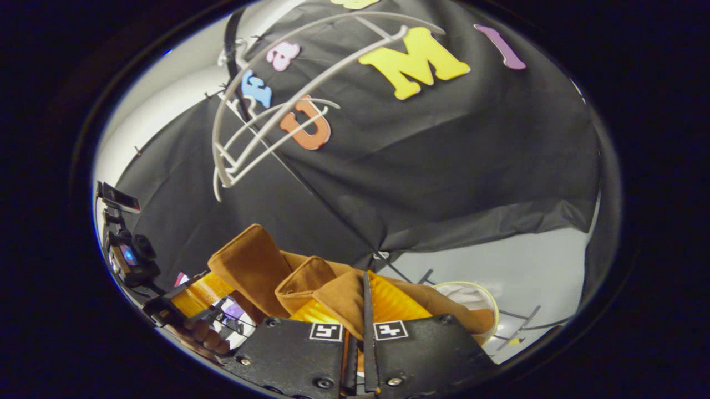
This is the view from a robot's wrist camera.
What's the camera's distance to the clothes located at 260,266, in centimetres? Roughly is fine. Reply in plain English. Relative to the camera, the clothes located at 260,266 sits at a depth of 13 centimetres.
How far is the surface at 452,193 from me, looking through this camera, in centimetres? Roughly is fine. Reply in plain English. The distance from the camera to the surface at 452,193 is 80 centimetres.
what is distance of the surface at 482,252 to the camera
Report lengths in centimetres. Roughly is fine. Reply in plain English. The distance between the lens and the surface at 482,252 is 93 centimetres.
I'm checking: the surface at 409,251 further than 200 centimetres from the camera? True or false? false
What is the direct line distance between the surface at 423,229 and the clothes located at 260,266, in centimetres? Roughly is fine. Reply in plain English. Measured point to point, the surface at 423,229 and the clothes located at 260,266 are 109 centimetres apart.
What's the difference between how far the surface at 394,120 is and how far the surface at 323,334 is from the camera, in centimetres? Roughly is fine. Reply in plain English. Behind the surface at 323,334, at a greater camera distance, sits the surface at 394,120, by 60 centimetres.
